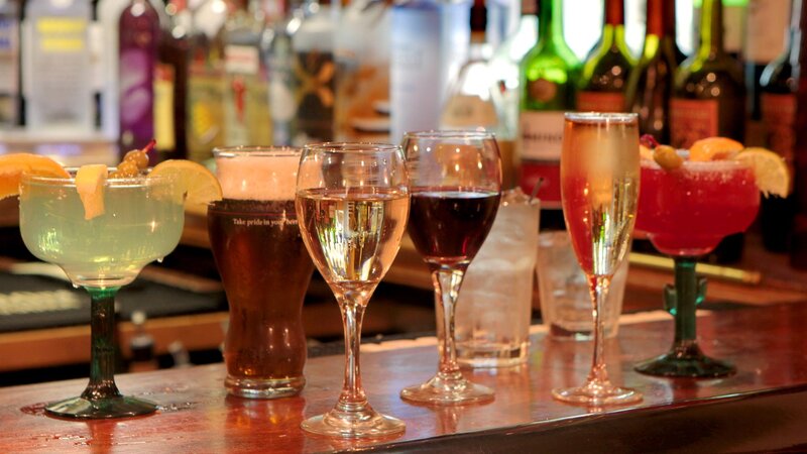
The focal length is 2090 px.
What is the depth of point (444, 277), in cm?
147.9
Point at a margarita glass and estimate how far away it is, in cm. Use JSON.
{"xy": [100, 261], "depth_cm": 137.6}
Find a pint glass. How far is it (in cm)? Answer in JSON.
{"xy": [260, 270], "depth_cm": 143.8}
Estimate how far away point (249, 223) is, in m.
1.430
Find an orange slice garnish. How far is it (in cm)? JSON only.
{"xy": [92, 189], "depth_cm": 134.9}
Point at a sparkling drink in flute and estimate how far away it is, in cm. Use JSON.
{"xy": [600, 224], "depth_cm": 145.3}
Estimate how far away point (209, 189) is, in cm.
140.9
